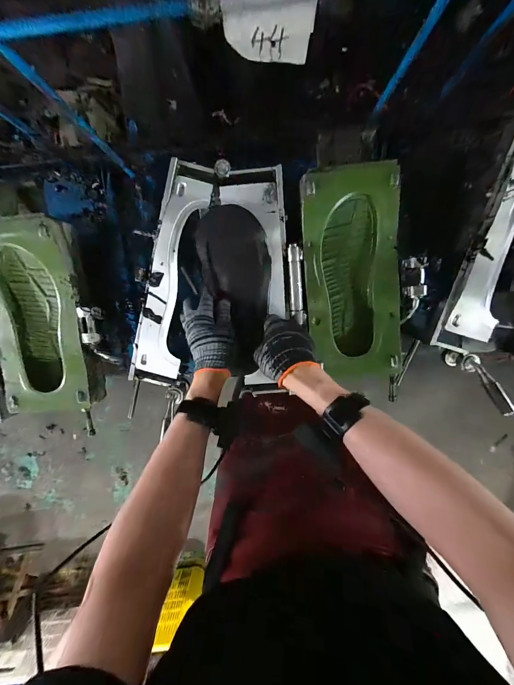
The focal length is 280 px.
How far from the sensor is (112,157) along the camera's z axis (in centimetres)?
61.6

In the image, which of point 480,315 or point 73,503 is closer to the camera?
point 480,315

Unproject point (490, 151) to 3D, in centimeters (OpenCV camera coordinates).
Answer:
(40.0, -32.7, 48.6)

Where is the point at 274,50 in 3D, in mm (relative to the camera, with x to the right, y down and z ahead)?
(22, -361, 350)

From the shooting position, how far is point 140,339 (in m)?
0.546

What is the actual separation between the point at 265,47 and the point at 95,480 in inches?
75.49

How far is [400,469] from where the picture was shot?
32.1cm

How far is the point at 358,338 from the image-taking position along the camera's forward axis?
540 millimetres

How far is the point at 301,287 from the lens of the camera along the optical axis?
0.513 meters

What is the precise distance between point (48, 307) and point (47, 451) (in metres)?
1.383

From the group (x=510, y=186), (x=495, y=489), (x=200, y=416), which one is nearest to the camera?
(x=200, y=416)

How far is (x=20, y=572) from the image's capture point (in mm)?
1561

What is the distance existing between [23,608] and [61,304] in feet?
6.813

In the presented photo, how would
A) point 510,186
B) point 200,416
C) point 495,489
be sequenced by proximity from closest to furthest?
point 200,416, point 510,186, point 495,489

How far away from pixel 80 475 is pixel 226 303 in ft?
5.558

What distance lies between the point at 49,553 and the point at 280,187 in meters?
2.280

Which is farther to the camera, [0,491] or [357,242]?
[0,491]

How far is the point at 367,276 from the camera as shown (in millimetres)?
546

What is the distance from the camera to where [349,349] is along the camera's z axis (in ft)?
1.787

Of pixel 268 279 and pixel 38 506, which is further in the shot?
pixel 38 506

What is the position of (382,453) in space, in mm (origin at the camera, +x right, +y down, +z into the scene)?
(149, 133, 338)

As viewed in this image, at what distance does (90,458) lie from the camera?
1576 millimetres

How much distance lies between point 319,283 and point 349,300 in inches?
2.89
